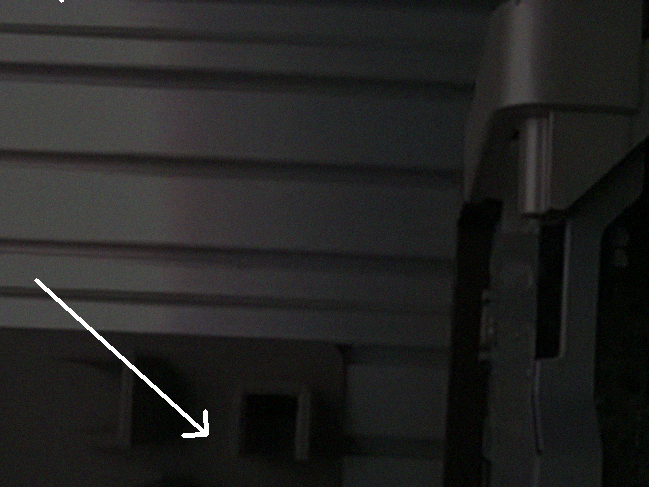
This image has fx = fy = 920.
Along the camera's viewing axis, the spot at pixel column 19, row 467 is 39.5 cm out.
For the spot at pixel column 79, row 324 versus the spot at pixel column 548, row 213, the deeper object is the spot at pixel column 79, row 324.
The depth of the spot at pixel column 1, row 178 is 42.7 cm.
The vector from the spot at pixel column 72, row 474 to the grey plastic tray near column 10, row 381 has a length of 4.9 cm.
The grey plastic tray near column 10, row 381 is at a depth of 40.3 cm.
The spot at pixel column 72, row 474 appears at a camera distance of 39.3 cm.
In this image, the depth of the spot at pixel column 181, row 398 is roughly 39.7 cm.
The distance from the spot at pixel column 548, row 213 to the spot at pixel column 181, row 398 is 21.1 cm.
